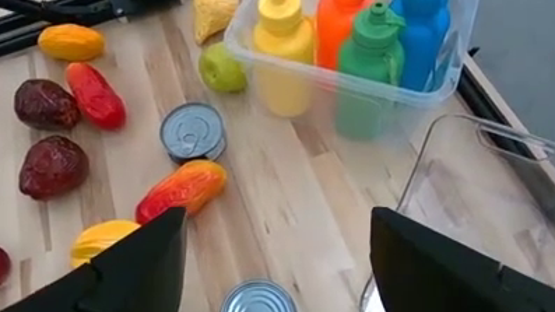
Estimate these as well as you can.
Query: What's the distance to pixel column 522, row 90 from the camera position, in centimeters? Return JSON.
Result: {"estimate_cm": 163.9}
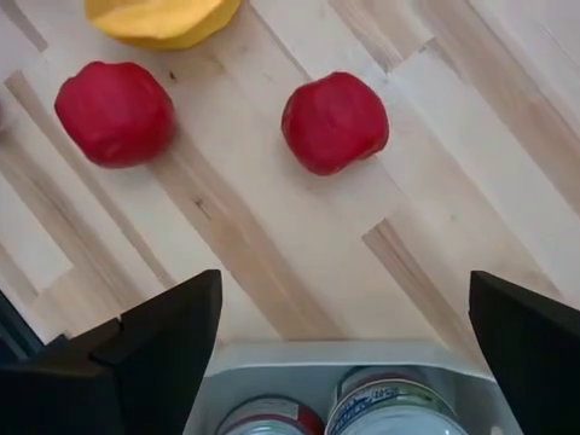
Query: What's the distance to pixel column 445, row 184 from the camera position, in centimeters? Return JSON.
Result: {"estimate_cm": 27.4}
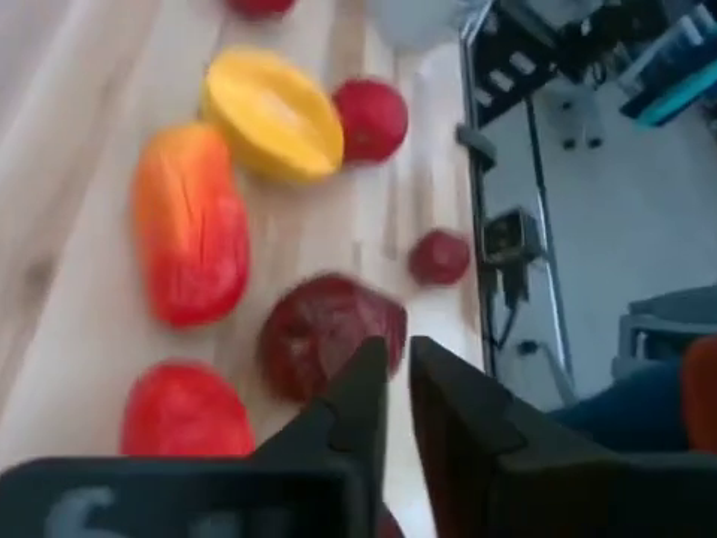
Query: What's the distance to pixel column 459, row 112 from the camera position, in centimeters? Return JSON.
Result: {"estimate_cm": 54.0}
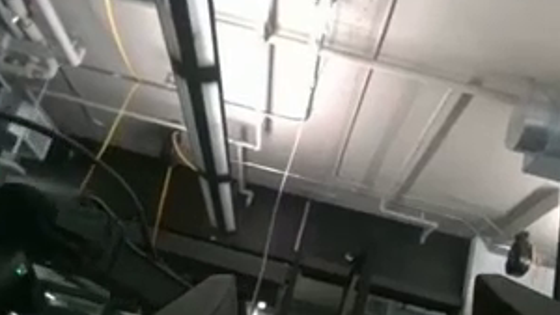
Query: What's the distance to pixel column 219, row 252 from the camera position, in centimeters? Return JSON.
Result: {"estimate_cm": 512.6}
